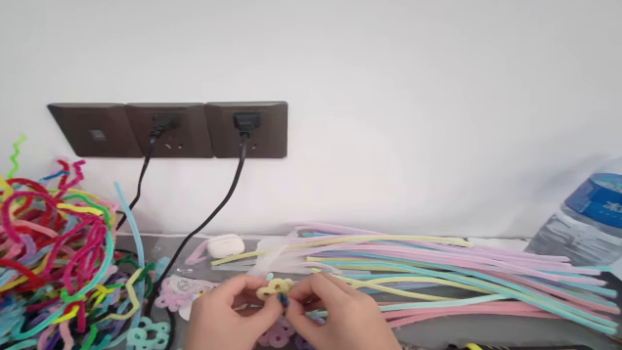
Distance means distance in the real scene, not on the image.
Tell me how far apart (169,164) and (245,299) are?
0.762 ft

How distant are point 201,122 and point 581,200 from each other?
410 mm

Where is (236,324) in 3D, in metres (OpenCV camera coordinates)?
(-0.063, 0.166, 0.237)

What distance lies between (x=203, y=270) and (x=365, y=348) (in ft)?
0.75

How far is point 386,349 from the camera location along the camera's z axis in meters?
0.23

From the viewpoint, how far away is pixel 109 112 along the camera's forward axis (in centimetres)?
29.6

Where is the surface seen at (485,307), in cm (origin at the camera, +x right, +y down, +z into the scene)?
(17.7, 18.4, 33.9)

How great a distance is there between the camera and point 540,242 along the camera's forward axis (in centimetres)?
41.7

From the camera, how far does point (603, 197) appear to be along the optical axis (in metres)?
0.35

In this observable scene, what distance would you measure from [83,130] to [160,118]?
0.317 feet

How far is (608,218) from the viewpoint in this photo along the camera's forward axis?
35.2cm

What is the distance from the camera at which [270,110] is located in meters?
0.32

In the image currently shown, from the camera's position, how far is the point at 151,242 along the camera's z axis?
1.220 feet

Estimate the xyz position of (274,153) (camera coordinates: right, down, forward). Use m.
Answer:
(-0.045, -0.033, 0.347)

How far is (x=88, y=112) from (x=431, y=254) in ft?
1.45

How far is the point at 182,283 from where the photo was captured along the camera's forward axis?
33.2 cm

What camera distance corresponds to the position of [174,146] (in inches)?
13.10

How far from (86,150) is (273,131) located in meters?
0.22
